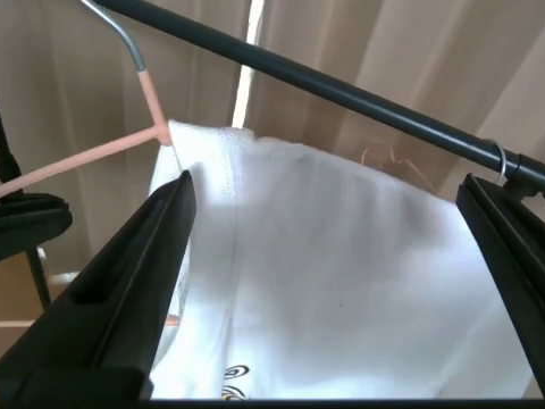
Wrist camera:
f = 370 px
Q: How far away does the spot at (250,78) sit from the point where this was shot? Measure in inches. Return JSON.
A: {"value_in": 24.5}
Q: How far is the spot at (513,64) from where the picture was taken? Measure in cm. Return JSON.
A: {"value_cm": 46.4}
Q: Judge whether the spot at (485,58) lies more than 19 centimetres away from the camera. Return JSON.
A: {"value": true}
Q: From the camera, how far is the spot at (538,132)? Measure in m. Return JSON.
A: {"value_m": 0.510}
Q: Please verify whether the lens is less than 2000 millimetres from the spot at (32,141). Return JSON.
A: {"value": true}
